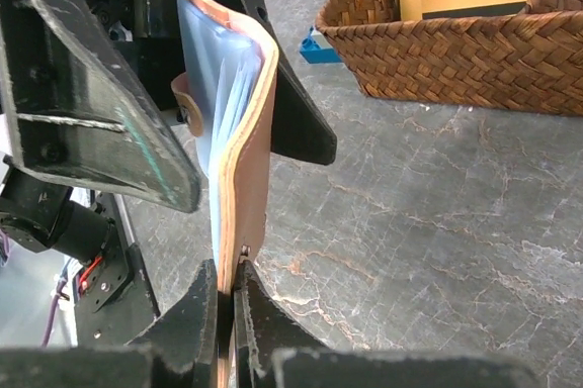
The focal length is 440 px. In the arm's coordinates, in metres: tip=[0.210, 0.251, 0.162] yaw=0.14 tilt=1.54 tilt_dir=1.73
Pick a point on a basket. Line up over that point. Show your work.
Basket: at (567, 58)
Going straight down, the gripper lands at: (406, 375)
Offset right in the picture ≈ 0.131 m
Offset up in the picture ≈ 0.111 m
Picture right, in the arm's axes = (cos(yaw), sin(yaw)) = (cos(0.14), sin(0.14)) = (0.990, 0.140)
Picture up, in the arm's axes = (-sin(yaw), cos(yaw)) = (-0.140, 0.990)
Move = offset right × picture right + offset up × picture up = 0.131 × (0.990, 0.140) + 0.111 × (-0.140, 0.990) = (0.114, 0.128) m
Target = tip + move = (0.210, 0.251) + (0.114, 0.128) = (0.324, 0.379) m
Length of the move = √(0.114² + 0.128²) = 0.171 m
Lined up already (within 0.02 m)? 0.171 ≥ 0.02, so no
